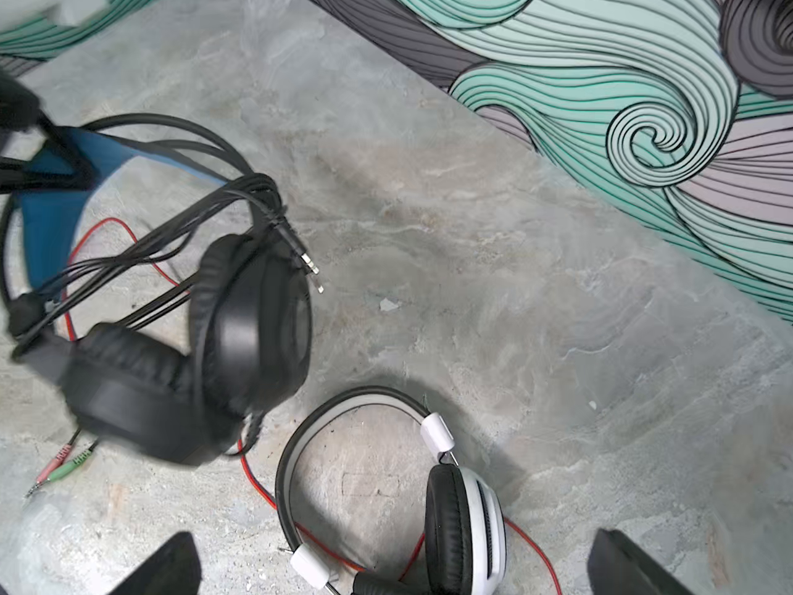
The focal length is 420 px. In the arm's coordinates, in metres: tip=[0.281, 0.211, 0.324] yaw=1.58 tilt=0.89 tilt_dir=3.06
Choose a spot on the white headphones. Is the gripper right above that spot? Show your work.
White headphones: at (451, 537)
Going straight down, the gripper lands at: (351, 522)
Error right in the picture: about 0.071 m
Error up in the picture: about -0.009 m
Picture right, in the arm's axes = (cos(yaw), sin(yaw)) = (cos(1.58), sin(1.58)) = (-0.009, 1.000)
Picture up, in the arm's axes = (-sin(yaw), cos(yaw)) = (-1.000, -0.009)
Move = error right * picture right + error up * picture up = 0.071 * (-0.009, 1.000) + (-0.009) * (-1.000, -0.009) = (0.008, 0.071) m
New position = tip + move = (0.281, 0.211) + (0.008, 0.071) = (0.289, 0.282) m
Length of the move = sqrt(0.008^2 + 0.071^2) = 0.071 m
Lined up (within 0.02 m)? 0.071 >= 0.02, so no
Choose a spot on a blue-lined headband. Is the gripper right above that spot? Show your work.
Blue-lined headband: at (54, 207)
Going straight down, the gripper lands at: (351, 522)
Error right in the picture: about -0.209 m
Error up in the picture: about 0.183 m
Picture right, in the arm's axes = (cos(yaw), sin(yaw)) = (cos(1.58), sin(1.58)) = (-0.009, 1.000)
Picture up, in the arm's axes = (-sin(yaw), cos(yaw)) = (-1.000, -0.009)
Move = error right * picture right + error up * picture up = -0.209 * (-0.009, 1.000) + 0.183 * (-1.000, -0.009) = (-0.181, -0.211) m
New position = tip + move = (0.281, 0.211) + (-0.181, -0.211) = (0.100, 0.000) m
Length of the move = sqrt((-0.181)^2 + (-0.211)^2) = 0.278 m
Lined up (within 0.02 m)? 0.278 >= 0.02, so no
